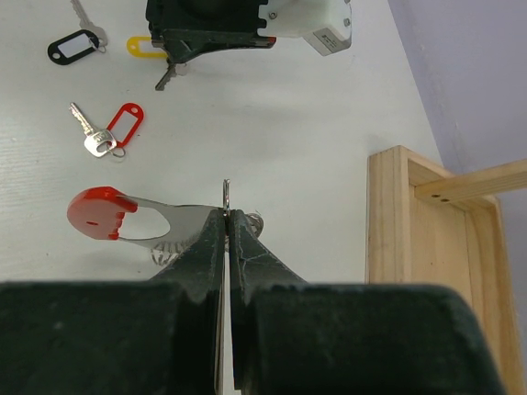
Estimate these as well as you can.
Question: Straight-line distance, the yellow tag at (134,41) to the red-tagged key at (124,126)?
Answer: 9.3 cm.

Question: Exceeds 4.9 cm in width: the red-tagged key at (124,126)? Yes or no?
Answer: No.

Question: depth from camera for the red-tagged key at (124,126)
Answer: 32.3 cm.

